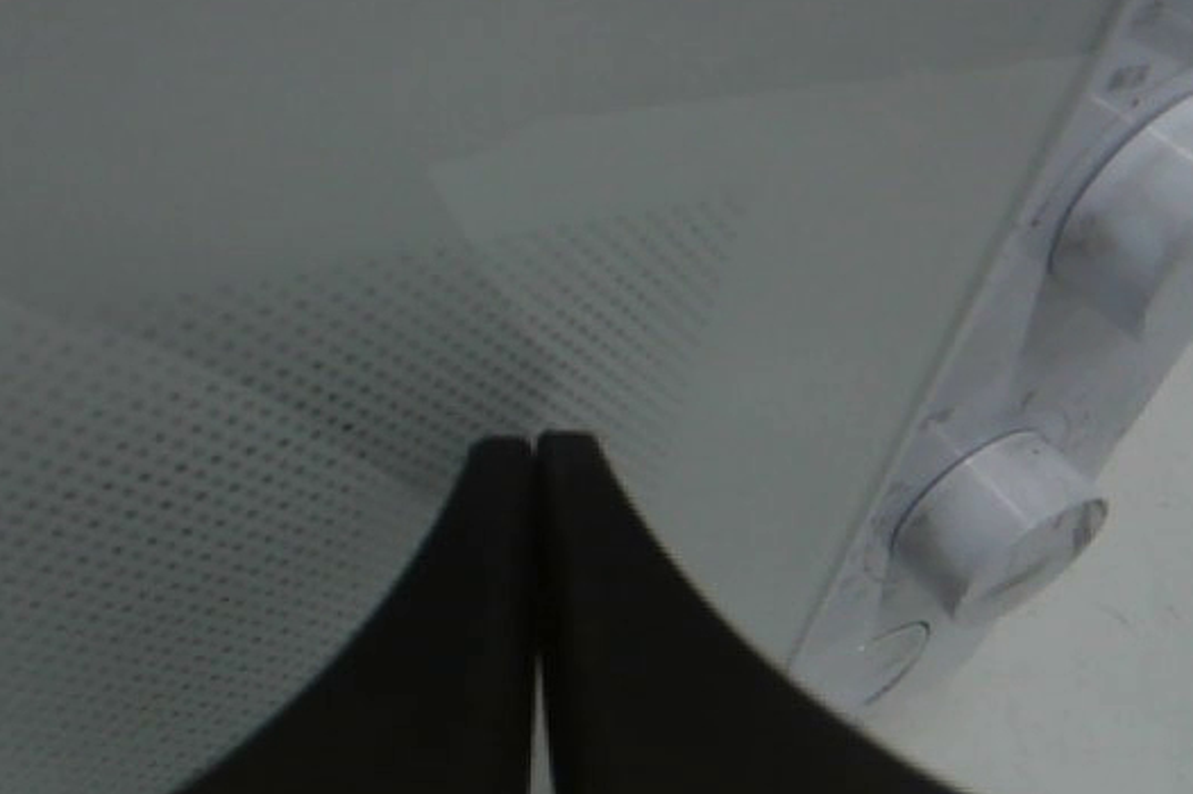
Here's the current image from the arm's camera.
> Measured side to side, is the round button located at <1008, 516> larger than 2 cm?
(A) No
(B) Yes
B
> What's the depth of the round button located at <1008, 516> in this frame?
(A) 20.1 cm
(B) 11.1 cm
A
